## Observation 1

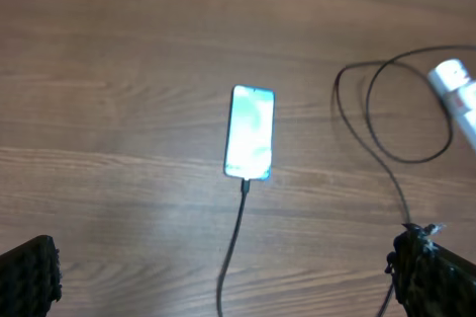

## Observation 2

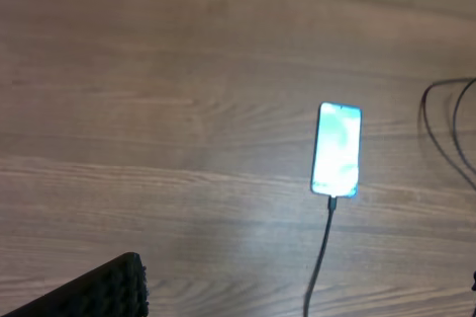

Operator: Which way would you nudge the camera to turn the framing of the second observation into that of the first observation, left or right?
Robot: right
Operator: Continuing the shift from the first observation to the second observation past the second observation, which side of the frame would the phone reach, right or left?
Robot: right
